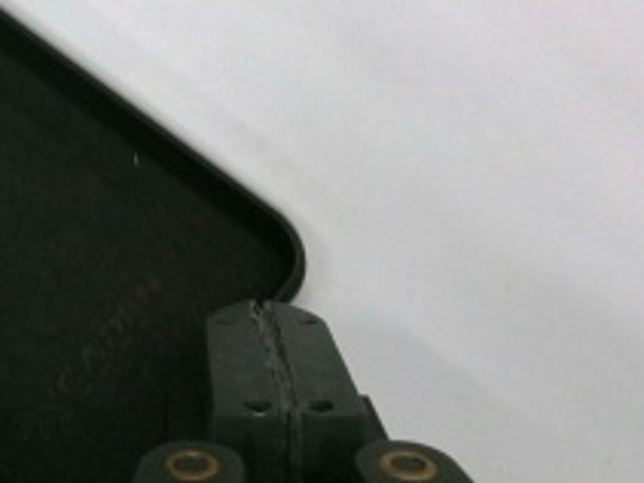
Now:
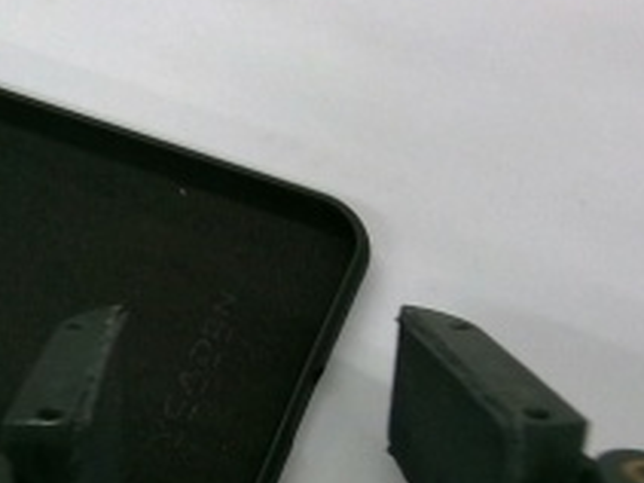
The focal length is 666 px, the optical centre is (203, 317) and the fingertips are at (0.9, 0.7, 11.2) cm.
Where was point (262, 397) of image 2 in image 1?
[159, 395]
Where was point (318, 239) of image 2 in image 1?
[257, 250]
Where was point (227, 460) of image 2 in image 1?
[109, 448]
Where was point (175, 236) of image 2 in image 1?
[115, 205]
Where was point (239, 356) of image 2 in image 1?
[148, 347]
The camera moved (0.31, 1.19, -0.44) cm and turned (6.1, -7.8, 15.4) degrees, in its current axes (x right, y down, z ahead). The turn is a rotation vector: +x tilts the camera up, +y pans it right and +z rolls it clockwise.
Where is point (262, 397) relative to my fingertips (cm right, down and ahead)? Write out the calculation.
Match in image 1: (159, 395)
Lens distortion: small
With the camera's turn undone = (159, 395) rotated by (-6.1, 7.8, -15.4) degrees = (281, 464)
Shift in y = 464 - 397 = 67 px
Pixels from centre = 464 - 317 = 147 px
Depth = (focal length · move down - pixels from centre · move ahead) / shift = (666 · 1.19 - 147 · (-0.44)) / 67 = (792.54 - (-64.68)) / 67 = 857.22 / 67 = 12.8 cm
Right of the camera = (x - centre x) · depth / focal length = (262 - 203) · 12.8 / 666 = 1.1 cm
Down from the camera = (y - centre y) · depth / focal length = (397 - 317) · 12.8 / 666 = 1.5 cm
Offset = (right, down, depth) - fingertips = (1.1, 1.5, 12.8) - (0.9, 0.7, 11.2) = (0.2, 0.8, 1.6) cm
Between the fingers? maybe
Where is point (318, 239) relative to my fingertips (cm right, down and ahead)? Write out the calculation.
Match in image 1: (257, 250)
Lens distortion: small
With the camera's turn undone = (257, 250) rotated by (-6.1, 7.8, -15.4) degrees = (338, 295)
Shift in y = 295 - 239 = 56 px
Pixels from centre = 295 - 317 = -22 px
Depth = (focal length · move down - pixels from centre · move ahead) / shift = (666 · 1.19 - (-22) · (-0.44)) / 56 = (792.54 - 9.68) / 56 = 782.86 / 56 = 14.0 cm
Right of the camera = (x - centre x) · depth / focal length = (318 - 203) · 14.0 / 666 = 2.4 cm
Down from the camera = (y - centre y) · depth / focal length = (239 - 317) · 14.0 / 666 = -1.6 cm
Offset = (right, down, depth) - fingertips = (2.4, -1.6, 14.0) - (0.9, 0.7, 11.2) = (1.5, -2.3, 2.8) cm
Between the fingers? no
